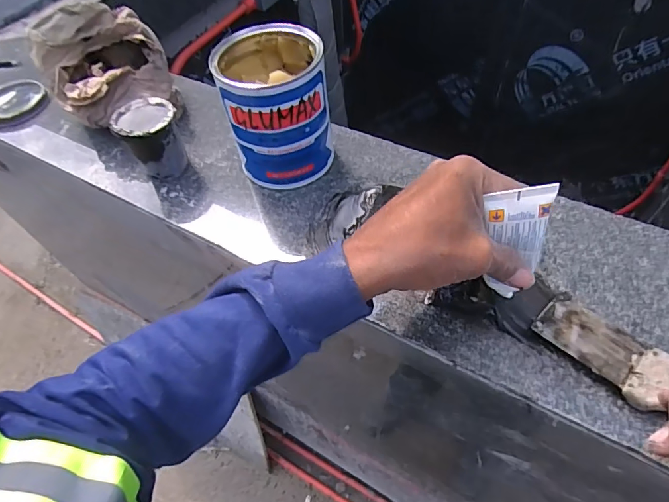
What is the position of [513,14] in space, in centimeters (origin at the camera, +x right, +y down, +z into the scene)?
(59.9, -79.1, 141.8)

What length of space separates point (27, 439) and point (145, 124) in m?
0.30

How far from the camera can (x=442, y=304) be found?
35.4 centimetres

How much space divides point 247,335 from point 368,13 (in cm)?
172.5

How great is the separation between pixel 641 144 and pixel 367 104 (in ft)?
3.73

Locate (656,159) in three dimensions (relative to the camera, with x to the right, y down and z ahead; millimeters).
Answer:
(1119, -316, 1474)

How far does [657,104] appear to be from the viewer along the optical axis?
4.486 ft

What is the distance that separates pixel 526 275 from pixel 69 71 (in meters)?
0.55

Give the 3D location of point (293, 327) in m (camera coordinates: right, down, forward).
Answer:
(-0.025, 0.047, 0.260)

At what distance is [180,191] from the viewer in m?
0.46

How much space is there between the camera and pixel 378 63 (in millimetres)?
1878

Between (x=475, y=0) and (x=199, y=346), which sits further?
(x=475, y=0)

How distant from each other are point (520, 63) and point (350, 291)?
1.59 m

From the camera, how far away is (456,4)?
151.4cm

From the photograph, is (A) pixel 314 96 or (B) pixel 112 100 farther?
(B) pixel 112 100

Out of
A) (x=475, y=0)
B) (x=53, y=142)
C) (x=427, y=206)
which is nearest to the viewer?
(x=427, y=206)

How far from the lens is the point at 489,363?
0.32 metres

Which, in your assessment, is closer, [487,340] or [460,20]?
[487,340]

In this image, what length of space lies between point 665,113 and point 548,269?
141.3cm

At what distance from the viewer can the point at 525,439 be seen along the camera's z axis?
1.205 ft

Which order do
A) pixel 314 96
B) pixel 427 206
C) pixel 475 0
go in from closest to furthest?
pixel 427 206, pixel 314 96, pixel 475 0

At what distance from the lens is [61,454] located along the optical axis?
0.846 ft

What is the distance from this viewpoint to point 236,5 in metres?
1.09
